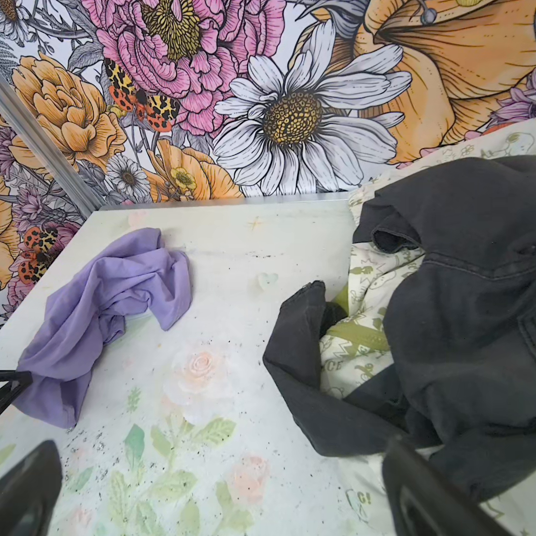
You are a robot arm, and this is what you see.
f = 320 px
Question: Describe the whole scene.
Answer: A crumpled purple cloth lies on the left of a pale, flower-printed surface, and a dark grey garment lies on the right over a light patterned fabric. Behind them is a wall covered in large, colourful flowers and butterflies. Dark gripper fingers show at the bottom edge.

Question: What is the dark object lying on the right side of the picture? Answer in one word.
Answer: Garment

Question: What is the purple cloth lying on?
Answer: The purple cloth is lying on a pale surface with a faded floral print.

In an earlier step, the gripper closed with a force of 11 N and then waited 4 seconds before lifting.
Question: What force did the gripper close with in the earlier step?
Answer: The gripper closed with a force of 11 N.

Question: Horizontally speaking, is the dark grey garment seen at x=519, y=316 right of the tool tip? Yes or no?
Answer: Yes

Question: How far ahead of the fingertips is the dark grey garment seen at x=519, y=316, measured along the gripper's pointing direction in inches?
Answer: 5.5

